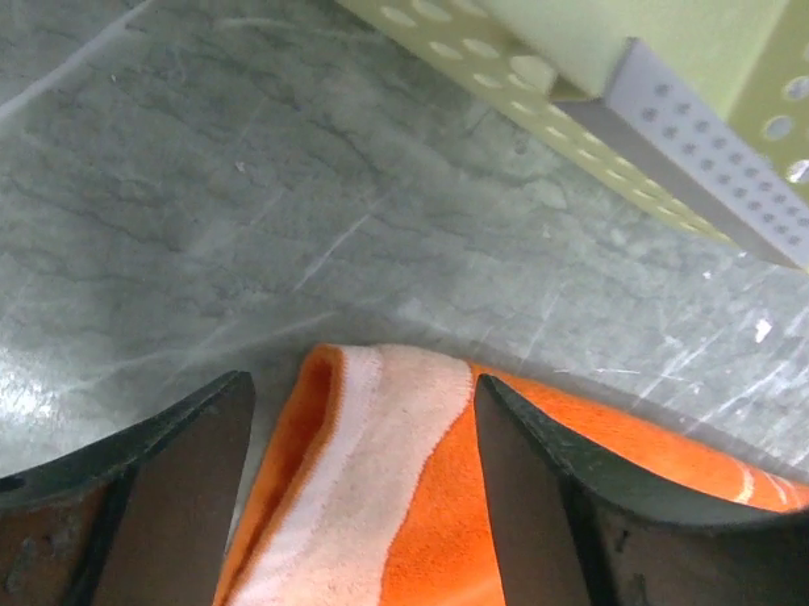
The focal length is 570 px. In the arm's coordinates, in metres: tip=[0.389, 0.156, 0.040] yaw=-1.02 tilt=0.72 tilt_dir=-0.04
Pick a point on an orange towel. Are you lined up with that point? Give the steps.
Orange towel: at (361, 552)
Spot straight below the gripper: (340, 365)
Error right in the picture ≈ 0.009 m
Error up in the picture ≈ -0.072 m
Picture right, in the arm's axes = (cos(yaw), sin(yaw)) = (cos(-1.02), sin(-1.02)) = (0.523, -0.852)
Picture up, in the arm's axes = (-sin(yaw), cos(yaw)) = (0.852, 0.523)
Move = error right * picture right + error up * picture up = 0.009 * (0.523, -0.852) + (-0.072) * (0.852, 0.523) = (-0.057, -0.045) m
Target = tip + move = (0.389, 0.156) + (-0.057, -0.045) = (0.332, 0.111) m
Distance to move = sqrt((-0.057)^2 + (-0.045)^2) = 0.073 m
Lined up (within 0.02 m)? 0.073 >= 0.02, so no
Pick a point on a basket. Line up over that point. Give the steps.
Basket: at (749, 111)
Spot straight below the gripper: (340, 365)
Error right in the picture ≈ 0.165 m
Error up in the picture ≈ 0.075 m
Picture right, in the arm's axes = (cos(yaw), sin(yaw)) = (cos(-1.02), sin(-1.02)) = (0.523, -0.852)
Picture up, in the arm's axes = (-sin(yaw), cos(yaw)) = (0.852, 0.523)
Move = error right * picture right + error up * picture up = 0.165 * (0.523, -0.852) + 0.075 * (0.852, 0.523) = (0.150, -0.101) m
Target = tip + move = (0.389, 0.156) + (0.150, -0.101) = (0.539, 0.055) m
Distance to move = sqrt(0.150^2 + (-0.101)^2) = 0.181 m
Lined up before moving (within 0.02 m)? 0.181 >= 0.02, so no
